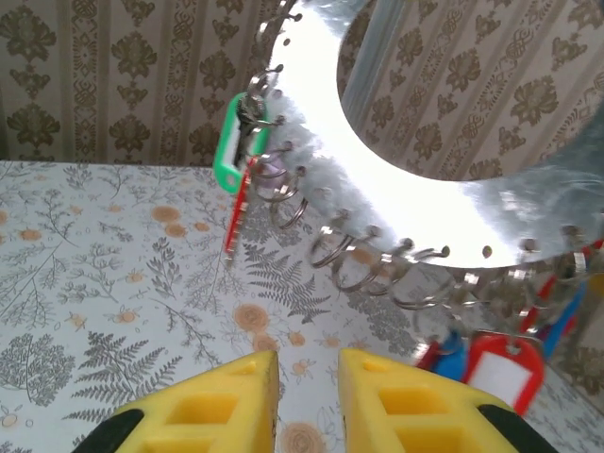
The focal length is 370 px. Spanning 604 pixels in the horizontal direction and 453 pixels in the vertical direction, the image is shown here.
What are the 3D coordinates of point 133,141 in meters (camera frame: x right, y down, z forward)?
(-0.317, -0.157, 0.678)

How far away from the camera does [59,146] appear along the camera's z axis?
622mm

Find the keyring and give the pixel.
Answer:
(425, 123)

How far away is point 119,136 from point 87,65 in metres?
0.126

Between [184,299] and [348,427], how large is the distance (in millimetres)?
370

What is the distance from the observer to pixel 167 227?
1.677 ft

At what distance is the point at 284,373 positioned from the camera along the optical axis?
0.379 metres

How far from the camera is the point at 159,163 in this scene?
2.390 feet

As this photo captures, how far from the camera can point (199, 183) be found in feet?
2.076

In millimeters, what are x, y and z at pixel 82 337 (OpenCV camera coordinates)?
(-208, 104, 342)

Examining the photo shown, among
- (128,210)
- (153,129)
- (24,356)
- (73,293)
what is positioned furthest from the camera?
(153,129)

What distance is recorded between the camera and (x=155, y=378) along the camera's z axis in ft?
1.090

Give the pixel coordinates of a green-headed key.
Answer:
[236, 142]

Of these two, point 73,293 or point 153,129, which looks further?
point 153,129

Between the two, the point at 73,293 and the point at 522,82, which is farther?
the point at 522,82

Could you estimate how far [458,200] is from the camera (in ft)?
0.369

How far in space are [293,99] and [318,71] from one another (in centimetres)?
1.4

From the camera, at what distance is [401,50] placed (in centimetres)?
75.7

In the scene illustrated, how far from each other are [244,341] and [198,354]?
0.051 m
